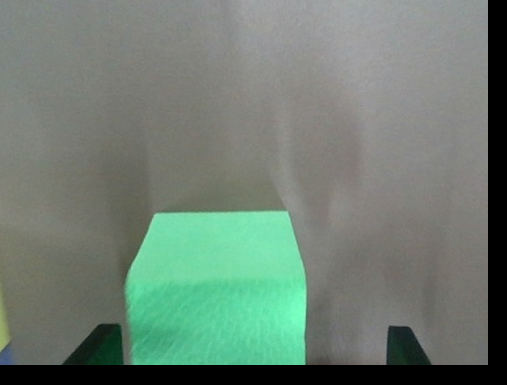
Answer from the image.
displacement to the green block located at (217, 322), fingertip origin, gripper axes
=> 0.011 m left / 0.019 m up / 0.019 m back
